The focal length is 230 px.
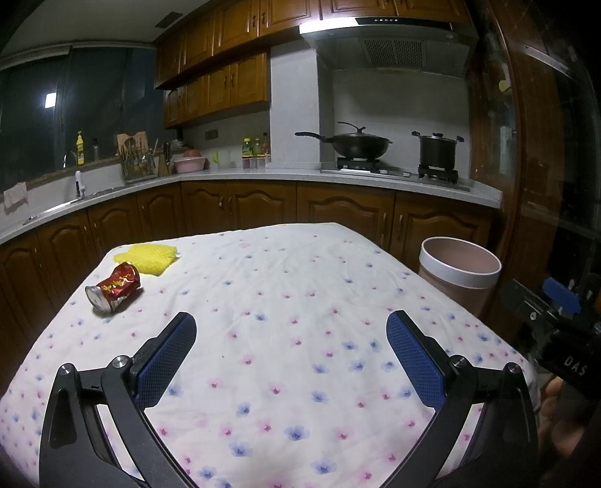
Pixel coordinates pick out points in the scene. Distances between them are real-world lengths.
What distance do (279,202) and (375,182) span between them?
470 millimetres

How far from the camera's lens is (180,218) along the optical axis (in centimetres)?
146.3

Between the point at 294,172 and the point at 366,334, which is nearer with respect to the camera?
the point at 366,334

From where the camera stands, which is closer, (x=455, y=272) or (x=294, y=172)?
(x=455, y=272)

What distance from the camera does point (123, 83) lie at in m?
1.244

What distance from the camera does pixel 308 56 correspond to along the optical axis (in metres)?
1.011

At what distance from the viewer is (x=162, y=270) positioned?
1.303 feet

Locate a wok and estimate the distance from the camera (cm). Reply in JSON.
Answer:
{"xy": [358, 144], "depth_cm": 103.1}

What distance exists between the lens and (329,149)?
1.278 meters

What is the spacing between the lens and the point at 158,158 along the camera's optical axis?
1580mm

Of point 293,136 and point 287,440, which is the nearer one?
point 287,440

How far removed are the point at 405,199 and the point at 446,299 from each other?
0.641 m

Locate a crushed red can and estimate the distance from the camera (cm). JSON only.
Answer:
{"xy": [113, 292], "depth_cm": 27.3}

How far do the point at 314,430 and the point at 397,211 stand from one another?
88.0cm

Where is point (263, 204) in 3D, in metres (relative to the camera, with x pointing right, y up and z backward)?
(-0.133, 0.218, -1.160)

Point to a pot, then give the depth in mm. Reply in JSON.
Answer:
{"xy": [437, 149], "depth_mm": 867}

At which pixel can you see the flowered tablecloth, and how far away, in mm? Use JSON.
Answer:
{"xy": [285, 338], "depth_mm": 253}

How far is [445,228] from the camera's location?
77.8cm

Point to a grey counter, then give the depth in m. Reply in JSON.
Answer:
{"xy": [262, 174], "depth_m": 1.105}

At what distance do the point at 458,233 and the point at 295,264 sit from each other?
2.465 ft

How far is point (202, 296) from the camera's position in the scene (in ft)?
1.075

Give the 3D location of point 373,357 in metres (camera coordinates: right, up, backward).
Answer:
(0.090, -0.117, -0.214)
